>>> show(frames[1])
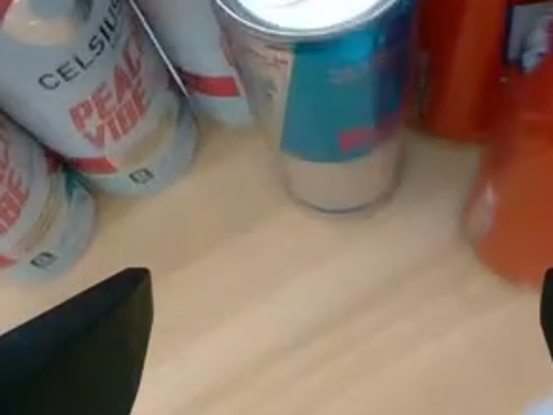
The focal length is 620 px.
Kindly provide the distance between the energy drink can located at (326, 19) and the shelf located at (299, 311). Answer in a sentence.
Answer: Going straight from the energy drink can located at (326, 19) to the shelf located at (299, 311) covers 14.0 centimeters.
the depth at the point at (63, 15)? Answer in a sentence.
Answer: The z-distance from the camera to the point at (63, 15) is 16.5 centimeters.
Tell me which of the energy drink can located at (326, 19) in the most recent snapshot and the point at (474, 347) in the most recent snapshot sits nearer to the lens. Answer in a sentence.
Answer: Looking at the energy drink can located at (326, 19) in the most recent snapshot and the point at (474, 347) in the most recent snapshot, the camera sits closer to the energy drink can located at (326, 19) in the most recent snapshot.
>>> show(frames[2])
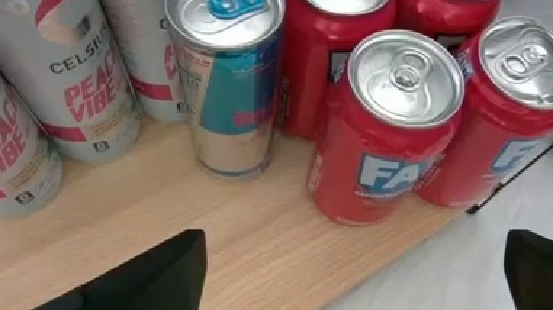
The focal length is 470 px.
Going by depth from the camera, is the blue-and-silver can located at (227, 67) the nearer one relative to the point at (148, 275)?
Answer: no
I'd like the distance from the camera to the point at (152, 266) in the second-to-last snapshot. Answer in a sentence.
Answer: The image puts the point at (152, 266) in the second-to-last snapshot at a depth of 26.1 centimeters.
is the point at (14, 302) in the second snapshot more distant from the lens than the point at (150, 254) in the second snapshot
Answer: yes
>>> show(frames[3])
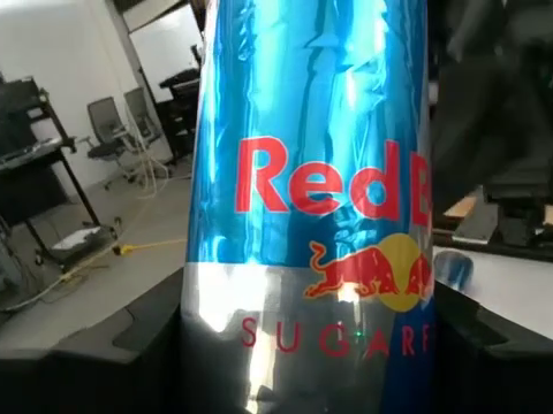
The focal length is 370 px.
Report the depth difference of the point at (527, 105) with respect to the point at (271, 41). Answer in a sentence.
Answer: In this image, the point at (527, 105) is behind the point at (271, 41) by roughly 8.7 centimeters.
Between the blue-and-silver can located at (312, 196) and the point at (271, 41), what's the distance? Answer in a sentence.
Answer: Measured in 3D, the distance from the blue-and-silver can located at (312, 196) to the point at (271, 41) is 3.1 centimeters.
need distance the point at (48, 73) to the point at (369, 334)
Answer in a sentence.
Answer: As the crow flies, the point at (48, 73) to the point at (369, 334) is 452.8 centimeters.
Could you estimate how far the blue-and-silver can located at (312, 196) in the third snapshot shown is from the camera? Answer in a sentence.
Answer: The blue-and-silver can located at (312, 196) in the third snapshot shown has a depth from the camera of 6.7 centimeters.
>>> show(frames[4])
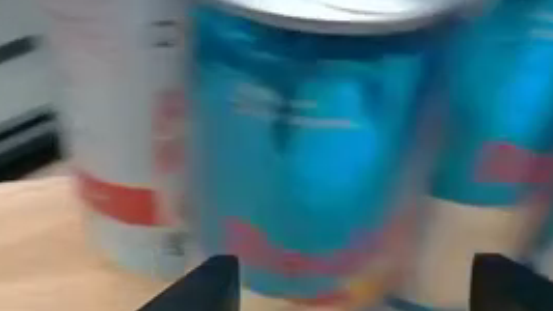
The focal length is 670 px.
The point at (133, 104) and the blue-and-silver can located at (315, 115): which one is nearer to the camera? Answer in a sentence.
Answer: For the point at (133, 104) versus the blue-and-silver can located at (315, 115), closer to the camera is the blue-and-silver can located at (315, 115).
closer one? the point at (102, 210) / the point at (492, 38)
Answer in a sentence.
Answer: Out of the point at (102, 210) and the point at (492, 38), closest to the camera is the point at (492, 38).
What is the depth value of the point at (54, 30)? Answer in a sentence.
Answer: Judging by eye, the point at (54, 30) is 15.6 centimeters from the camera.
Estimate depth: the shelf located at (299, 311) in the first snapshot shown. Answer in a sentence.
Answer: Measured from the camera, the shelf located at (299, 311) in the first snapshot shown is 24.6 centimeters away.
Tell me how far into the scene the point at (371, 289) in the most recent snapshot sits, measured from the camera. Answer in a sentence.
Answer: In camera coordinates, the point at (371, 289) in the most recent snapshot has a depth of 15.0 centimeters.
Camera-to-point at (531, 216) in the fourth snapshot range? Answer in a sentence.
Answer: The z-distance from the camera to the point at (531, 216) in the fourth snapshot is 17.2 centimeters.
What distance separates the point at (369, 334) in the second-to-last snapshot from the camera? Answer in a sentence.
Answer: The range from the camera to the point at (369, 334) in the second-to-last snapshot is 6.3 centimeters.
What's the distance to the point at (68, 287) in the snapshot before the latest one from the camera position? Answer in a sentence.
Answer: Relative to the camera, the point at (68, 287) in the snapshot before the latest one sits at a depth of 252.9 centimeters.
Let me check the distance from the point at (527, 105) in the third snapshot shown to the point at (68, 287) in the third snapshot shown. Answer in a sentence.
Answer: The distance of the point at (527, 105) in the third snapshot shown from the point at (68, 287) in the third snapshot shown is about 291.8 centimeters.
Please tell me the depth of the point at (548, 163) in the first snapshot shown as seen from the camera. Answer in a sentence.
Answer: The point at (548, 163) in the first snapshot shown is at a depth of 14.6 centimeters.
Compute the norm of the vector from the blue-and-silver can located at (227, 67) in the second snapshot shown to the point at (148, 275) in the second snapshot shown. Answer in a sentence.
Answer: The 3D distance between the blue-and-silver can located at (227, 67) in the second snapshot shown and the point at (148, 275) in the second snapshot shown comes to 14.1 centimeters.
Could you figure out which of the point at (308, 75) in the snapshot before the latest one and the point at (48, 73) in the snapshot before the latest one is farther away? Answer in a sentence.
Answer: From the camera's viewpoint, the farther of the point at (308, 75) in the snapshot before the latest one and the point at (48, 73) in the snapshot before the latest one is the point at (48, 73) in the snapshot before the latest one.
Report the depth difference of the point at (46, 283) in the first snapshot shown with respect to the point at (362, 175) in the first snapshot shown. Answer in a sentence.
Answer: The depth gap between the point at (362, 175) in the first snapshot shown and the farther point at (46, 283) in the first snapshot shown is 5.4 centimeters.
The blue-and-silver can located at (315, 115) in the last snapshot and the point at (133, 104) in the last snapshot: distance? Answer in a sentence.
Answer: The estimated distance from the point at (133, 104) in the last snapshot to the blue-and-silver can located at (315, 115) in the last snapshot is 7.1 centimeters.
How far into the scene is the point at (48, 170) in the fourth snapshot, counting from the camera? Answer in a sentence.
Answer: The distance between the lens and the point at (48, 170) in the fourth snapshot is 30.2 centimeters.
